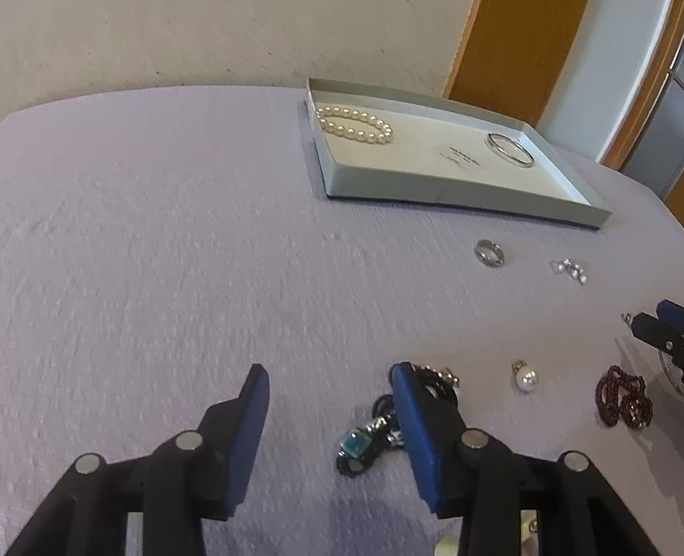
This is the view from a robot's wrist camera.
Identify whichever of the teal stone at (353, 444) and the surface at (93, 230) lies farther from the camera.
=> That's the surface at (93, 230).
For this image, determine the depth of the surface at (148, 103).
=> Around 0.304 meters.
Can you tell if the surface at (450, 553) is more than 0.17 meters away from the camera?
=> no
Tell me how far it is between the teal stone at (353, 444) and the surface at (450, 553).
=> 0.058 meters
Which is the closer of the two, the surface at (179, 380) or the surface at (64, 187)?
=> Going with the surface at (179, 380).
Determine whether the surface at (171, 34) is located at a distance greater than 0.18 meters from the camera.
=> yes
